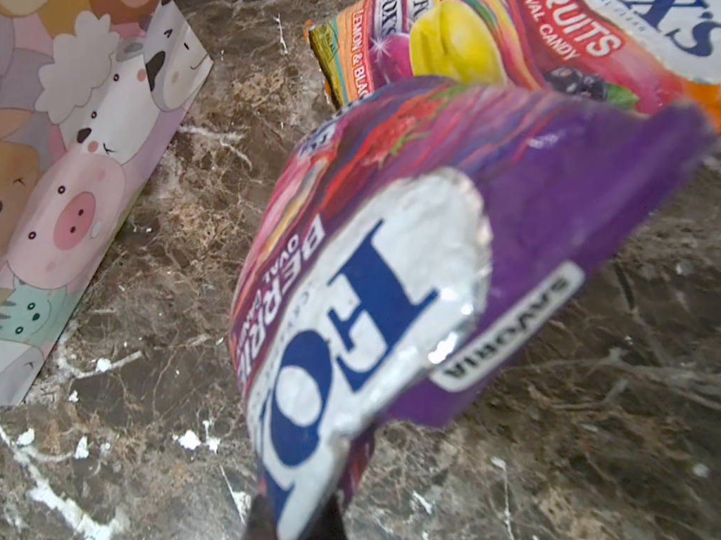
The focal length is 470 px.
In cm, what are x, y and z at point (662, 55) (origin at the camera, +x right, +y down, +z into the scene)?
(9.9, -6.7, 17.0)

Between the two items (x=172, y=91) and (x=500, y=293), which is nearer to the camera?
(x=500, y=293)

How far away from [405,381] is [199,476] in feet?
0.58

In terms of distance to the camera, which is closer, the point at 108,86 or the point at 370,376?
the point at 370,376

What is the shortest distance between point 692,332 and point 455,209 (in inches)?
5.92

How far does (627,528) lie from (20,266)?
254 mm

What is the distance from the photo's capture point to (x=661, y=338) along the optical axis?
0.18 m

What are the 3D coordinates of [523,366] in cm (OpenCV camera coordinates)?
(6.0, 3.4, 19.1)

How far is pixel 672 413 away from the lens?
178mm

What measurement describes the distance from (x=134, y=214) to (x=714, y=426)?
0.26 meters

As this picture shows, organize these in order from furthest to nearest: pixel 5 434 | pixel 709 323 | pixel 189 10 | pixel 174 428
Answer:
pixel 189 10 → pixel 5 434 → pixel 174 428 → pixel 709 323

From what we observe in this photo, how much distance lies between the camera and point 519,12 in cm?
18.2

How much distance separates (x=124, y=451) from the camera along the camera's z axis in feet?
0.72

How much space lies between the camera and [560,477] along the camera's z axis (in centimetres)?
18.1

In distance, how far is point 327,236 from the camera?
3.49 inches

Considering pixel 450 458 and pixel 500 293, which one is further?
pixel 450 458

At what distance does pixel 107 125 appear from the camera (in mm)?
203

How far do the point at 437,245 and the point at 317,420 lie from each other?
0.03m

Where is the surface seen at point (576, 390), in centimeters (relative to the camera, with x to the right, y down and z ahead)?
(7.6, 4.0, 18.5)

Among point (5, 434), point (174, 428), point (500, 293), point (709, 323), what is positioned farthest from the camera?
point (5, 434)

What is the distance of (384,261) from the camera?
0.243 ft

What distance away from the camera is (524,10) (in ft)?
0.60

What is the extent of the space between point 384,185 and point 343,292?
20 millimetres
